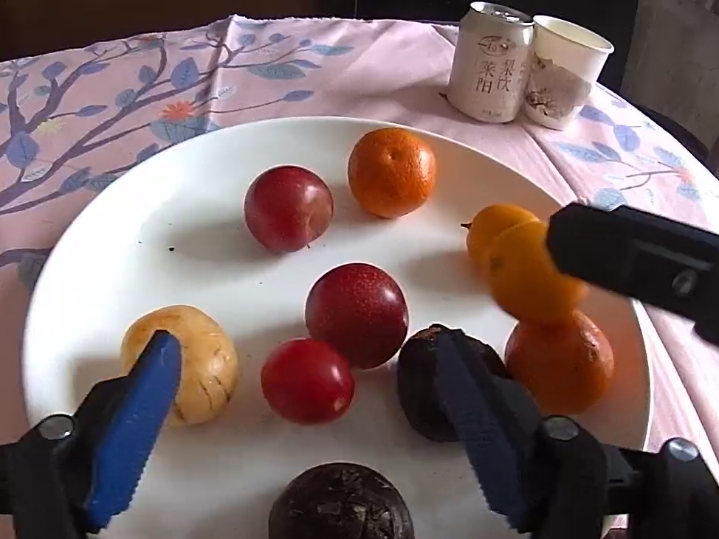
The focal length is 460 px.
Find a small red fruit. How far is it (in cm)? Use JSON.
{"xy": [307, 381], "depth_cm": 14.1}
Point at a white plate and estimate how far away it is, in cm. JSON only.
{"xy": [78, 300], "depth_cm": 16.8}
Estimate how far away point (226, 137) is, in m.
0.245
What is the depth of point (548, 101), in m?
0.330
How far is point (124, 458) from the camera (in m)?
0.072
